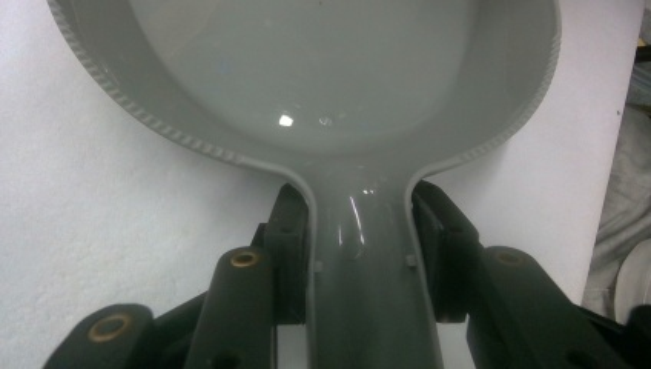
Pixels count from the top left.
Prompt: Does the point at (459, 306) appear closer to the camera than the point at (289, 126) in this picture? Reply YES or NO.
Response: YES

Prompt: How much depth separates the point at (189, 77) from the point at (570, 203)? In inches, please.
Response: 1.1

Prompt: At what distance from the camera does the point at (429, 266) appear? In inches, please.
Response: 3.0

